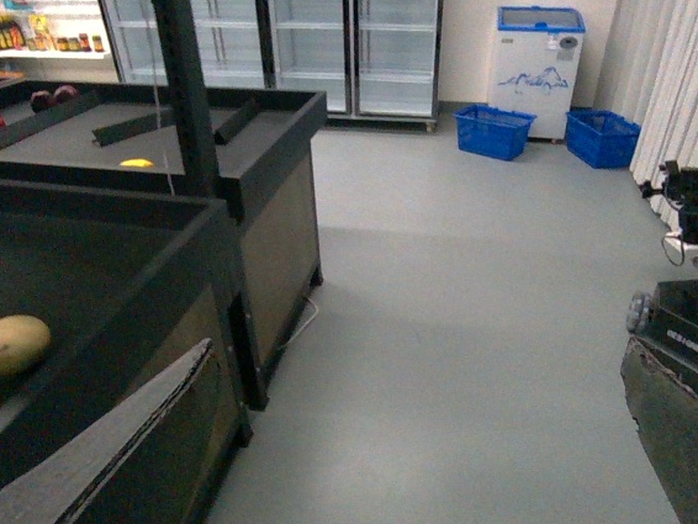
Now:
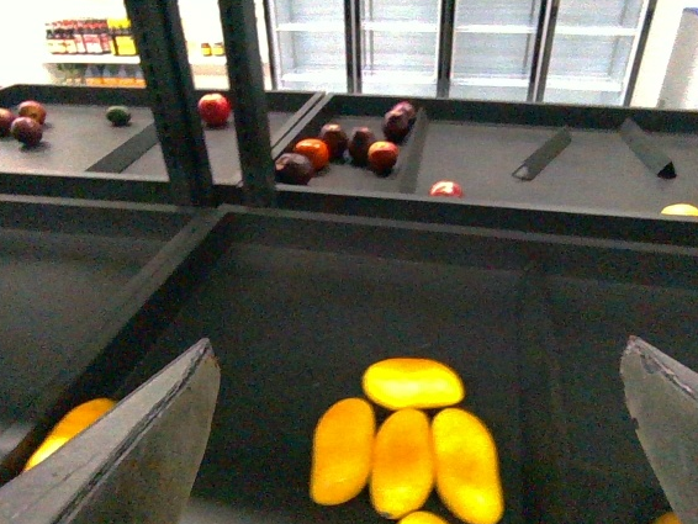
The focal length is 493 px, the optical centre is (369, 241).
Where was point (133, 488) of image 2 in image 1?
on the gripper
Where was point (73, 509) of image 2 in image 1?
on the gripper
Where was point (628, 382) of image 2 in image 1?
on the gripper
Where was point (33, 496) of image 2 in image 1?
on the gripper
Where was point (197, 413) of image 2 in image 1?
on the gripper
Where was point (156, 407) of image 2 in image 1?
on the gripper
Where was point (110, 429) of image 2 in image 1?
on the gripper
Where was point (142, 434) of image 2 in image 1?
on the gripper
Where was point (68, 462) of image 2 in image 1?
on the gripper
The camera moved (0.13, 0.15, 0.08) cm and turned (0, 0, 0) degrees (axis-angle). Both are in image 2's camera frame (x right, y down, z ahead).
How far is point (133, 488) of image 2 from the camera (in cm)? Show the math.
Same point in image 1: it moves with the camera, so can't triangulate
Depth by eye ≈ 7.3 cm
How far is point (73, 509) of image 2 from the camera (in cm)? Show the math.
Same point in image 1: it moves with the camera, so can't triangulate
Depth by eye ≈ 6.1 cm
